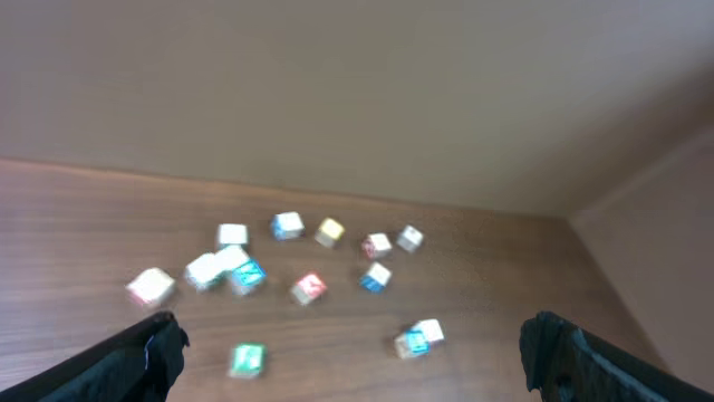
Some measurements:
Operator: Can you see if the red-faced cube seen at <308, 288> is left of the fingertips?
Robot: yes
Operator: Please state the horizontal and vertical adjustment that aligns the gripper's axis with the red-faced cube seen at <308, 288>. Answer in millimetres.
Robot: 67 millimetres to the left, 252 millimetres down
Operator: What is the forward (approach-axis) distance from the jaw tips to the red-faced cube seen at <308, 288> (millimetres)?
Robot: roughly 323 millimetres
